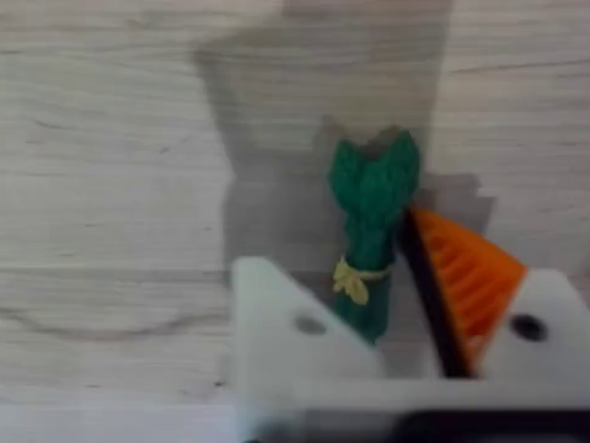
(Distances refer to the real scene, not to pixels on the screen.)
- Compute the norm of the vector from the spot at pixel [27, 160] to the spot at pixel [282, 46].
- About 4 inches
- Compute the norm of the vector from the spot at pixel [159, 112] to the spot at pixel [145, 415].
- About 6 inches
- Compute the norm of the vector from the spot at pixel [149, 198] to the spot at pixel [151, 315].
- About 2 inches
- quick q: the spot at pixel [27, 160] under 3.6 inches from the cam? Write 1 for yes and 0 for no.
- 0
